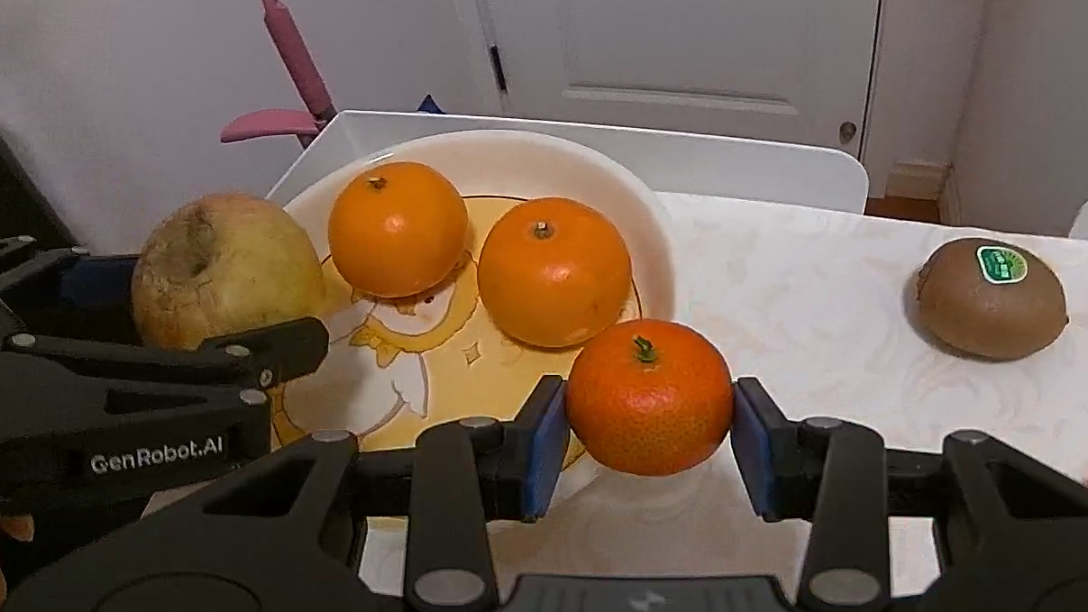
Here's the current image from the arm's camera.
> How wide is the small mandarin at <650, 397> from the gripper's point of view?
3.3 centimetres.
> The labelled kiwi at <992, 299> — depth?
22.0 centimetres.
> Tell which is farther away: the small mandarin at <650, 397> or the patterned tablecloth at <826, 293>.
The patterned tablecloth.
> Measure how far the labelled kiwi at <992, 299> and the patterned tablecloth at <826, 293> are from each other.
7.0 centimetres.
